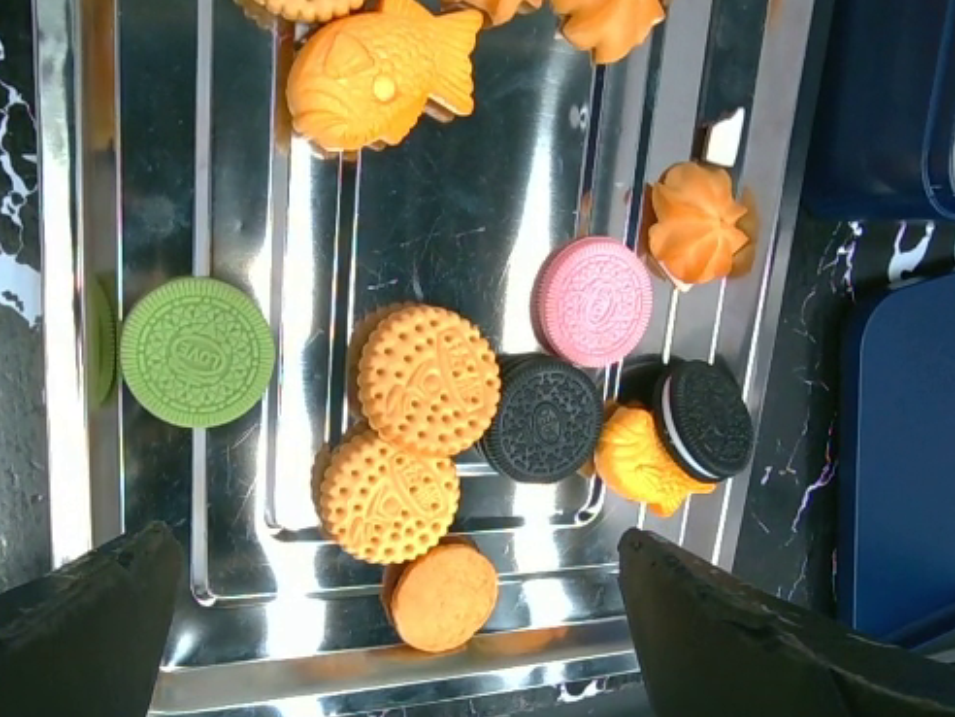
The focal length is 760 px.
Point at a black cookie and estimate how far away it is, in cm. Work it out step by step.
Position in the image: (540, 436)
Endpoints: (528, 482), (561, 362)
Size in pixels = sqrt((561 - 528)^2 + (482 - 362)^2) = 124 px
True size ≈ 4.3 cm
Depth = focal length * true size / size in pixels = 760 * 4.3 / 124 = 26.4 cm
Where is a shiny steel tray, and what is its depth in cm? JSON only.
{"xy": [179, 173], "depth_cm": 21.6}
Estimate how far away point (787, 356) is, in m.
0.315
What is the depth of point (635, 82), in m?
0.258
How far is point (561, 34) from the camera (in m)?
0.245
